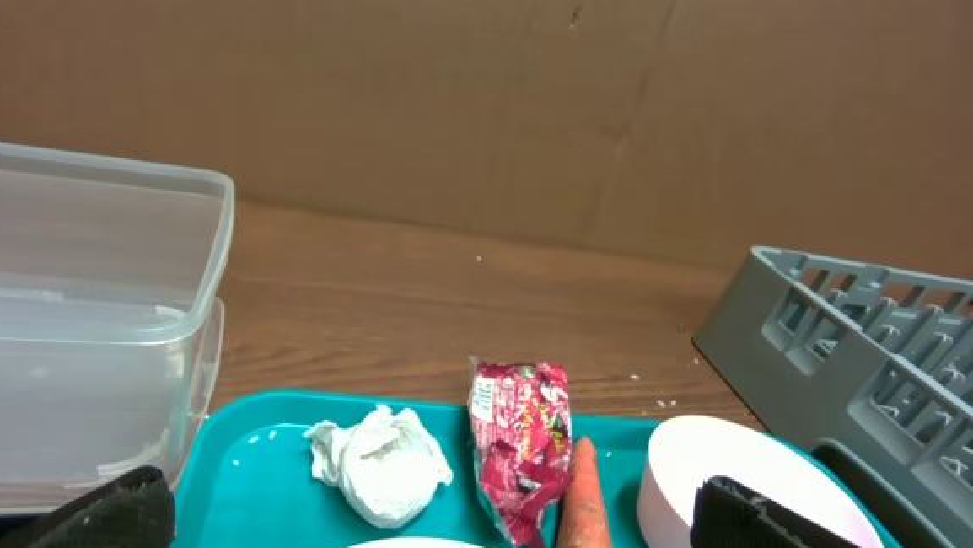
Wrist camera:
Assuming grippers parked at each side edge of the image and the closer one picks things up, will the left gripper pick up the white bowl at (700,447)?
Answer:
no
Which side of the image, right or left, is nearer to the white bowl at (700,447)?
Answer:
right
